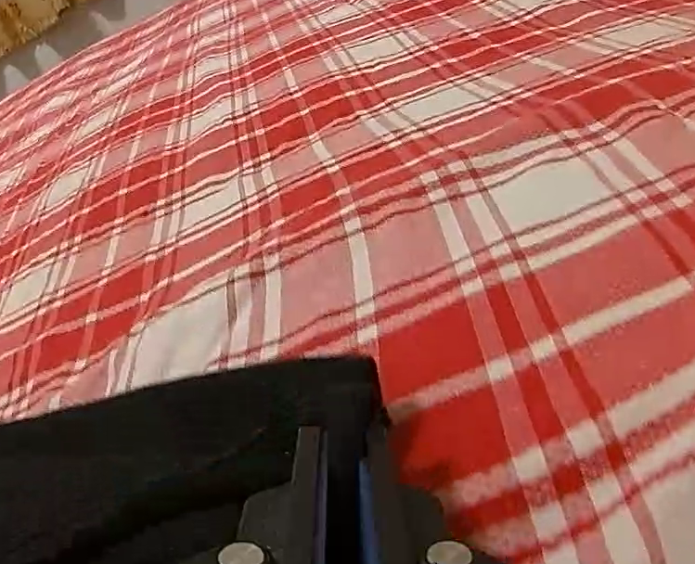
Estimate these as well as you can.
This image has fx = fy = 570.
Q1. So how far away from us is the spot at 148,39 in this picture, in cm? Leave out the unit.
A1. 103.9

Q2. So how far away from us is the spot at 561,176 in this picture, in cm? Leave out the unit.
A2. 22.9

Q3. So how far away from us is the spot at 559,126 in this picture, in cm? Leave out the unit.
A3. 26.7

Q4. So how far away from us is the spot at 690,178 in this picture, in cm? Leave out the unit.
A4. 19.2

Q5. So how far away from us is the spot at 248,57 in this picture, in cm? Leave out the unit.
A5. 62.6

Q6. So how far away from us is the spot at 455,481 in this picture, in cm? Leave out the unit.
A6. 13.2

